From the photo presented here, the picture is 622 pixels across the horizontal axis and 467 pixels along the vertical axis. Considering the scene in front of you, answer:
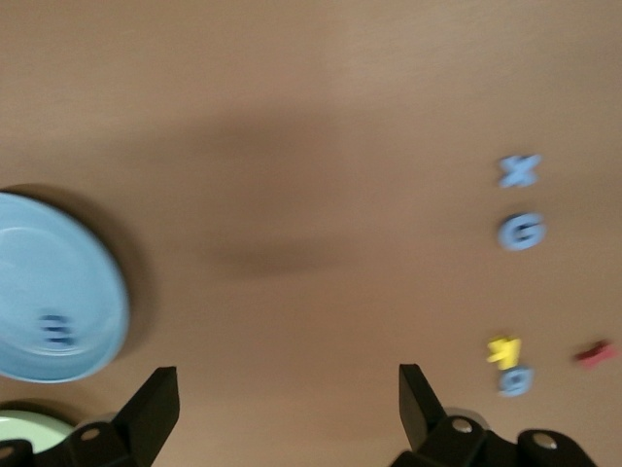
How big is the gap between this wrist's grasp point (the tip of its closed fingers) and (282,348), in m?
0.224

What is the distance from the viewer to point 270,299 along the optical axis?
0.359 m

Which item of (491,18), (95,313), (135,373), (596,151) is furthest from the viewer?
(135,373)

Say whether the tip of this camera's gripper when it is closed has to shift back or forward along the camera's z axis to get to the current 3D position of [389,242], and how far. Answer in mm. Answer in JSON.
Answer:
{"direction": "forward", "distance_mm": 169}

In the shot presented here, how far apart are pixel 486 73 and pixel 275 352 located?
0.311m

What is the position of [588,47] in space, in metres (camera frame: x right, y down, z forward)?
(0.200, -0.137, 0.271)

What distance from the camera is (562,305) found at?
347 millimetres

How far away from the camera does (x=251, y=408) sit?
0.411 meters

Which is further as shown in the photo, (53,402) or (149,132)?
(53,402)

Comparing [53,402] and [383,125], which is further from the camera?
[53,402]

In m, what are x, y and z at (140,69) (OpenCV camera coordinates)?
(-0.135, -0.129, 0.291)

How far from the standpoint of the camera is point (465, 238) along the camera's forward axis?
0.329 m

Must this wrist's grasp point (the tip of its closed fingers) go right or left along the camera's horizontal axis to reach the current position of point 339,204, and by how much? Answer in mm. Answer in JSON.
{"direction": "right", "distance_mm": 34}

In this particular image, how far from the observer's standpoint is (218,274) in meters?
0.353

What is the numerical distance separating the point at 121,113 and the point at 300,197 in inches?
6.31

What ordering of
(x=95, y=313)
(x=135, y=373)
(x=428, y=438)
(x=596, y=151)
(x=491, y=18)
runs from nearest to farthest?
(x=428, y=438), (x=491, y=18), (x=596, y=151), (x=95, y=313), (x=135, y=373)

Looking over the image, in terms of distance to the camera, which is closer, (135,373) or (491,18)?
(491,18)

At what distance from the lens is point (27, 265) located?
0.353 metres

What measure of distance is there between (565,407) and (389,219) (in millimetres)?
284

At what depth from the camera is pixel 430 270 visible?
341 millimetres

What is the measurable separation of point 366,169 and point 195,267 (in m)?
0.180

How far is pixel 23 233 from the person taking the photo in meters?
0.342

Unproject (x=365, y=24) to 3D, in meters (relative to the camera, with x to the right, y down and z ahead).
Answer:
(0.039, -0.154, 0.273)

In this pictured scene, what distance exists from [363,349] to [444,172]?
18.8 cm

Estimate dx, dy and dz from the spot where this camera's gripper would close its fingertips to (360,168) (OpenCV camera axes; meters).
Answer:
(0.050, -0.114, 0.147)

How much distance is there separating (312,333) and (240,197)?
15.1 centimetres

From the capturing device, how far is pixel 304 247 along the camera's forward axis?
0.339 m
